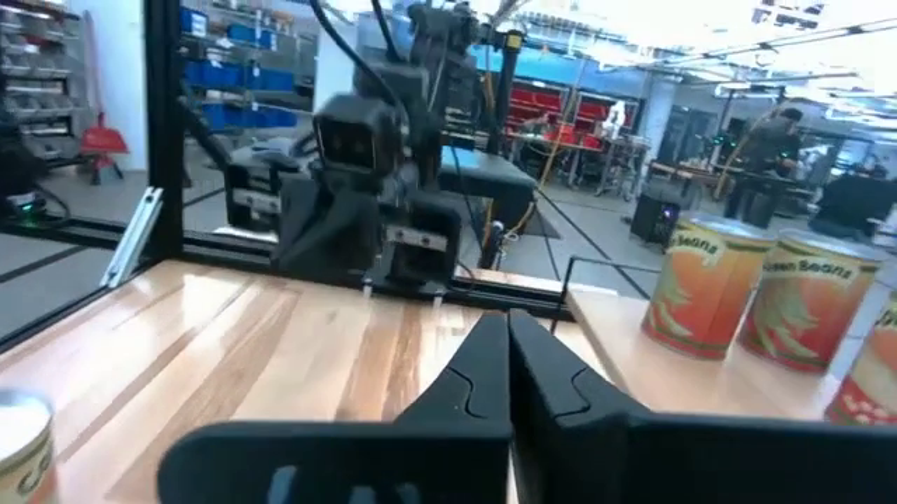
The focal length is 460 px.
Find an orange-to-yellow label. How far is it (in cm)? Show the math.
Position in the image: (815, 286)
Edge pixels: (786, 366), (825, 253)
Size in the image = √((825 - 786)² + (366 - 253)²) = 120 px
Physical size ≈ 9.3 cm
Depth = focal length × physical size / size in the image = 460 × 9.3 / 120 = 35.6 cm
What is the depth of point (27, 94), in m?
3.451
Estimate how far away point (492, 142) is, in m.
1.669
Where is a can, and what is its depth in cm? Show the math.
Position in the image: (718, 249)
Edge pixels: (681, 350), (730, 220)
Size in the image = √((730 - 681)² + (350 - 220)²) = 139 px
Physical size ≈ 10.6 cm
Depth = focal length × physical size / size in the image = 460 × 10.6 / 139 = 35.1 cm
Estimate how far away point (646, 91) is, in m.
4.907
